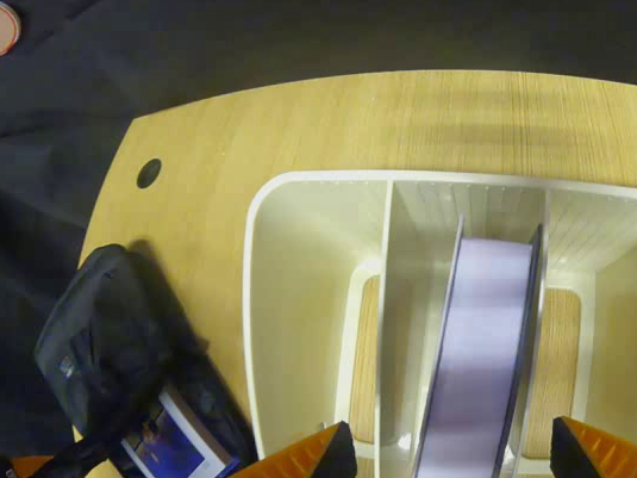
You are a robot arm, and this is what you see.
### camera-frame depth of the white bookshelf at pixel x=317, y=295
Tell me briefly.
Around 0.310 m.

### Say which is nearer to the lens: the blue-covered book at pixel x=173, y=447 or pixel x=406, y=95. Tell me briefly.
Should be the blue-covered book at pixel x=173, y=447.

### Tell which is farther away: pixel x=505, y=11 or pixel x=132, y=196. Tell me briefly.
Pixel x=132, y=196 is further.

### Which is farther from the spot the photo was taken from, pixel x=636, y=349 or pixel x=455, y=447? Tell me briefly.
I think pixel x=636, y=349.

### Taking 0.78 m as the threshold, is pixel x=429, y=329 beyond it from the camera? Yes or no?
No.

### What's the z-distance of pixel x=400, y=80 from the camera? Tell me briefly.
Pixel x=400, y=80 sits about 0.453 m away.

